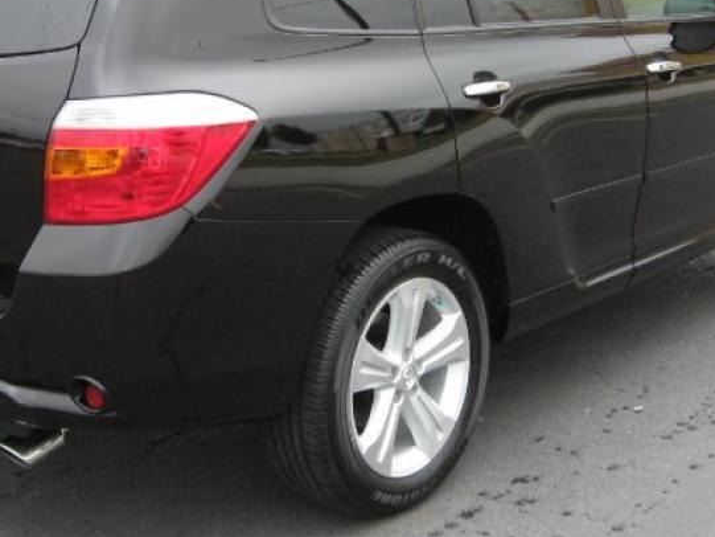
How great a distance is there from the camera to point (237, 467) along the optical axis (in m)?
4.10

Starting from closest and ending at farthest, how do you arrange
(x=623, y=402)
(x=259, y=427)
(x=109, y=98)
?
(x=109, y=98)
(x=259, y=427)
(x=623, y=402)

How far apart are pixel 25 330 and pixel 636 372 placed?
261 cm

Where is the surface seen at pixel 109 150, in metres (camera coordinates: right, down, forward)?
(-0.56, -0.27, 2.95)

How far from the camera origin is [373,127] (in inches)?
134

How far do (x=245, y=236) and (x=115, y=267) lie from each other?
1.08 ft

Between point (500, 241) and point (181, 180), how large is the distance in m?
1.23

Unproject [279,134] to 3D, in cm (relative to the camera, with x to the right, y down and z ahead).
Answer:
(-19, -32, 316)

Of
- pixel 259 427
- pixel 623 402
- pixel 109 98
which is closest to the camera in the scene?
pixel 109 98

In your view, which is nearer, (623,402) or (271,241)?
(271,241)

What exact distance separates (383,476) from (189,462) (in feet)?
2.61

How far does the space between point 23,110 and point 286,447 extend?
3.64ft

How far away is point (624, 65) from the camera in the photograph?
4.37m

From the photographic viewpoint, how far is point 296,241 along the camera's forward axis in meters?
3.22

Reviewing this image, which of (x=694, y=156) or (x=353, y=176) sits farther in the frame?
(x=694, y=156)

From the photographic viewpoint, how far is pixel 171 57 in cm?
306

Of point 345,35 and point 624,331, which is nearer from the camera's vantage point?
point 345,35

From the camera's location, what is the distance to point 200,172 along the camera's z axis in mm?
3011

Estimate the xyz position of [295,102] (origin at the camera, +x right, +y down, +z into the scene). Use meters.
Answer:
(-0.15, -0.41, 3.22)

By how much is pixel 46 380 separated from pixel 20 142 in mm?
555

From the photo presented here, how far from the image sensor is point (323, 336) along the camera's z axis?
3.35 metres

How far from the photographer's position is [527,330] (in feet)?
13.6

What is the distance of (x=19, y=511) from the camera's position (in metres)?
3.81
